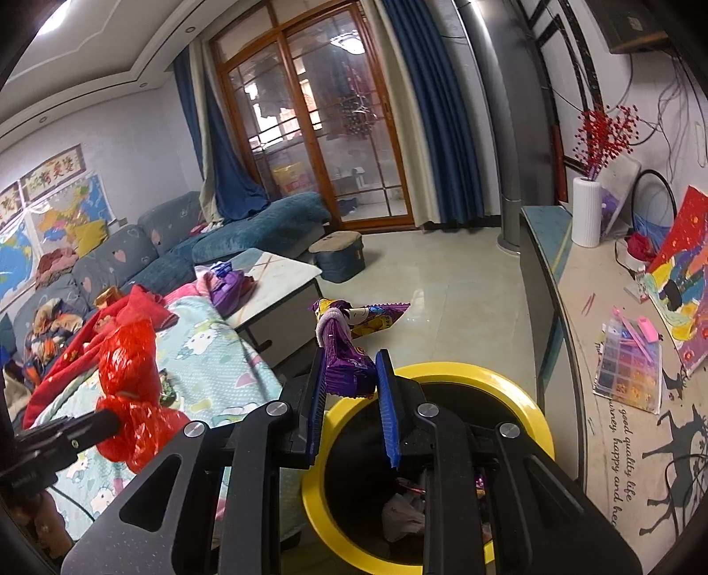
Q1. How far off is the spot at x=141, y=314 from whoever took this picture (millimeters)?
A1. 524 millimeters from the camera.

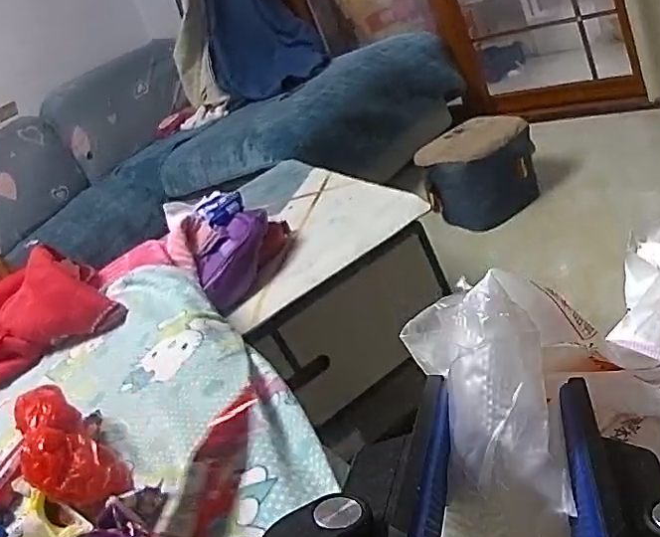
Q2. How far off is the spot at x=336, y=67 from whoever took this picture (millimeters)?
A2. 2228 millimeters from the camera.

